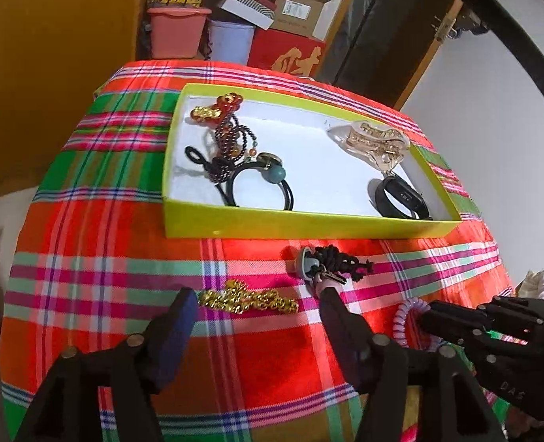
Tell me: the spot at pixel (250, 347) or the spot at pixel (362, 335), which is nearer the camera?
the spot at pixel (362, 335)
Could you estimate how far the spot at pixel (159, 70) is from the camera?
~10.2in
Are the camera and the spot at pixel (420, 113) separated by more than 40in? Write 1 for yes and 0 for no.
1
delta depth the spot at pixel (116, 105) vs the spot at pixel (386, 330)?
~2.1in
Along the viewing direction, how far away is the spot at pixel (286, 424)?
~3.6in
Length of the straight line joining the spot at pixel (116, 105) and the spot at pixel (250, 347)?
~10.0in
